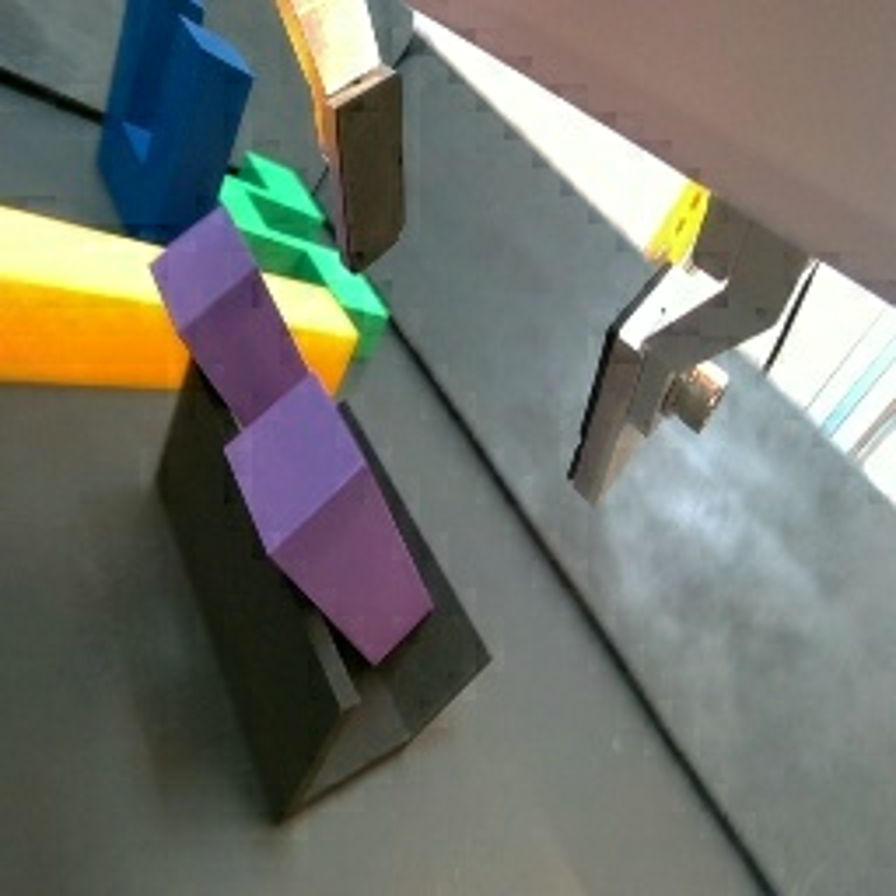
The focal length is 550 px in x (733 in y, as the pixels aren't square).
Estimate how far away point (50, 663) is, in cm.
16.2
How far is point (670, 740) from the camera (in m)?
0.323
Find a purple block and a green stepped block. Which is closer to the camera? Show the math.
Purple block: pixel (316, 505), depth: about 13.9 cm
Green stepped block: pixel (278, 215), depth: about 41.1 cm
Depths: 13.9 < 41.1
Answer: purple block
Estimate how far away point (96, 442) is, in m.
0.220
